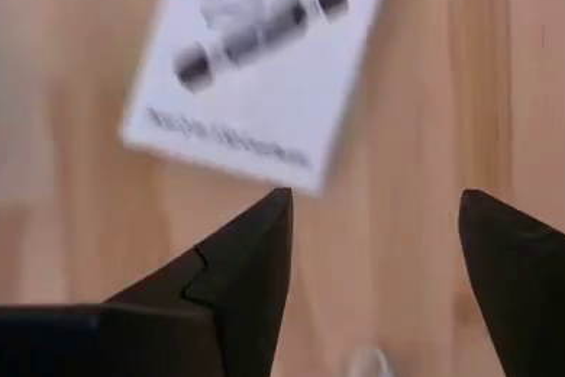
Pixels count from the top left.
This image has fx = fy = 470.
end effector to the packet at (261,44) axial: 9.2cm.
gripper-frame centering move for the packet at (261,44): Left by 4.0cm; up by 2.2cm.
